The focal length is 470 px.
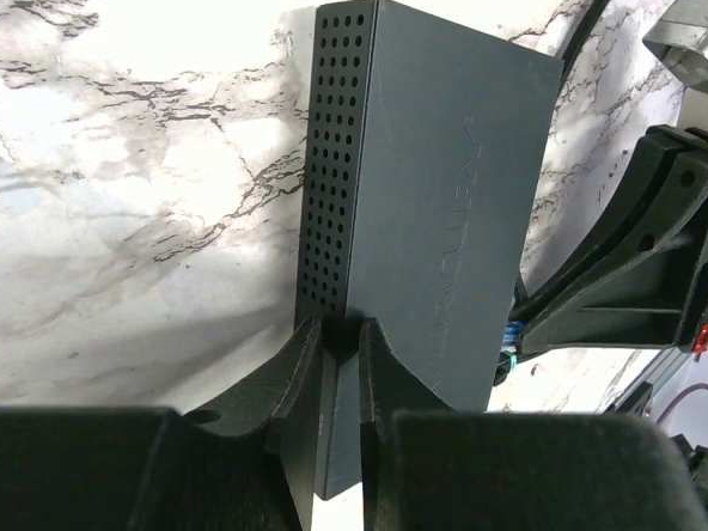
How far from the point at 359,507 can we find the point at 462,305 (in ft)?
0.400

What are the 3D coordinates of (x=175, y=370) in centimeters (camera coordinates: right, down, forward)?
(-5.3, 3.1, 13.8)

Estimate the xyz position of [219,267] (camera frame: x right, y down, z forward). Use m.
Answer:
(-0.039, 0.001, 0.137)

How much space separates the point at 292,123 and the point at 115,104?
0.158ft

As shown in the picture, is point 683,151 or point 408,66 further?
point 683,151

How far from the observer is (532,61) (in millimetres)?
162

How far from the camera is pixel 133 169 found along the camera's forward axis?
0.114 m

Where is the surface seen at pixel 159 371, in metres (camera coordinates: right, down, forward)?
(-0.056, 0.031, 0.135)

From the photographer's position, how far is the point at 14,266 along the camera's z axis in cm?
10.4

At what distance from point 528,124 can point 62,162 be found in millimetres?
148

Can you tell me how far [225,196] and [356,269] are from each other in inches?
1.68

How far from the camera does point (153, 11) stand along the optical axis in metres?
0.106

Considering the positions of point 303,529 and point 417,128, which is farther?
point 417,128

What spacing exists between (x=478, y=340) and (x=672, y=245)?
10.4 centimetres

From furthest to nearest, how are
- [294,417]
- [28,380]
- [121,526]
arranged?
[28,380] → [294,417] → [121,526]

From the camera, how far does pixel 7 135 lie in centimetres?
9.6

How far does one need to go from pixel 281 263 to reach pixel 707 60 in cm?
18.7

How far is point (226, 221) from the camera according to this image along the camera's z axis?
0.441 feet

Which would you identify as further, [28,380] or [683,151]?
[683,151]

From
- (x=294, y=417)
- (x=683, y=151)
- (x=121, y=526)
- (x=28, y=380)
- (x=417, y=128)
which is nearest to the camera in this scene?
(x=121, y=526)

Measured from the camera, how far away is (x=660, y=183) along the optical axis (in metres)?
0.220

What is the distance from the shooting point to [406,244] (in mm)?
148

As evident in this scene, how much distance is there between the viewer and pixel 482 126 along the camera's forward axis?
6.09 inches
